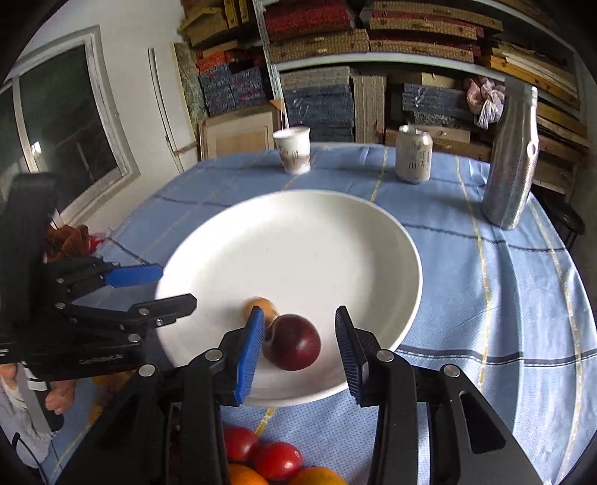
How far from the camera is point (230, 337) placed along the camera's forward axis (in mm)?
92

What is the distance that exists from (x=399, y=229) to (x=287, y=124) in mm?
1237

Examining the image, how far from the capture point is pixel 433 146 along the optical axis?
37.28 inches

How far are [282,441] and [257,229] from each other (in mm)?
239

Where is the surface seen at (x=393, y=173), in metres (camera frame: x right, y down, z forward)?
(0.174, -0.150, 0.383)

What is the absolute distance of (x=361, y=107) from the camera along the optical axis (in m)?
1.015

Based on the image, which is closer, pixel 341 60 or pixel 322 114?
pixel 341 60

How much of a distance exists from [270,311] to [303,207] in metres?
0.155

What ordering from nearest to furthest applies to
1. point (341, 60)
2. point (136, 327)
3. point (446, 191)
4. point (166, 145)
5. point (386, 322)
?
point (136, 327), point (386, 322), point (446, 191), point (341, 60), point (166, 145)

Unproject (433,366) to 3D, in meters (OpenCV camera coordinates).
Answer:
(0.103, 0.087, 0.142)

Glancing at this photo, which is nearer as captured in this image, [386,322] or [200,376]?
[200,376]

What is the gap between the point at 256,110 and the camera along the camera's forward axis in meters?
1.146

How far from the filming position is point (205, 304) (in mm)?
216

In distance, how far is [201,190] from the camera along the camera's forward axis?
1.521 ft

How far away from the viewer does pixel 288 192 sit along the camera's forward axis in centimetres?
29.8

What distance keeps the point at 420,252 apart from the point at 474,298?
82 millimetres

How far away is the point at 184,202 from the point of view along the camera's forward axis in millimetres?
438

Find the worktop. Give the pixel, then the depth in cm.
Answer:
[485,299], 16.9 cm
